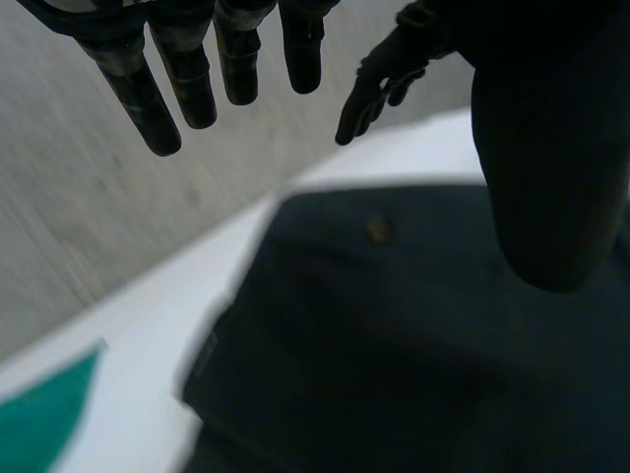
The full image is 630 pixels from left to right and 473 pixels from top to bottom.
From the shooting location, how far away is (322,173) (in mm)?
803

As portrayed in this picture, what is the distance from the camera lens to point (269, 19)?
2.360 ft

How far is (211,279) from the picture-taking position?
1.642 feet

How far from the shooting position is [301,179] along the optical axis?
2.571ft

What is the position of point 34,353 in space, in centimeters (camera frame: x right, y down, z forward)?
(-37.8, 15.3, 51.5)

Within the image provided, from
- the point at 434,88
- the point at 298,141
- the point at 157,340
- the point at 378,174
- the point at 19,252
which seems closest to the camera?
the point at 157,340

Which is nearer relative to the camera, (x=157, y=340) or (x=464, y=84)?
(x=157, y=340)

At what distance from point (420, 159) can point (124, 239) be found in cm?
47.1

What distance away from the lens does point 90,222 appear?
1.804 feet

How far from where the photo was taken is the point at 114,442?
0.278m

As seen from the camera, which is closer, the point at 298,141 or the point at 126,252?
the point at 126,252

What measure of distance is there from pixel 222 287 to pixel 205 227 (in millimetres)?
232

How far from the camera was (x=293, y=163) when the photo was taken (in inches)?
30.35

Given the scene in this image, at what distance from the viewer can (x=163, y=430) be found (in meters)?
0.269

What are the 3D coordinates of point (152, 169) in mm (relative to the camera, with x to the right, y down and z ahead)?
(-256, -109, 601)

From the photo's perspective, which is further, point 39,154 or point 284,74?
point 284,74

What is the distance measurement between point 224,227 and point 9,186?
1.002 feet

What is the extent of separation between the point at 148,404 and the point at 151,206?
37.1 centimetres

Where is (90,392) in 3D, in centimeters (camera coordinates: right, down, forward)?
(-21.3, 14.4, 36.1)

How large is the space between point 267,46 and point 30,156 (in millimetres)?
437

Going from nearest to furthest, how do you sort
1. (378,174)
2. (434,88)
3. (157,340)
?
(157,340)
(378,174)
(434,88)

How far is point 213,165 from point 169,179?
80mm

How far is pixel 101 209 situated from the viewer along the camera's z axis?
22.01 inches
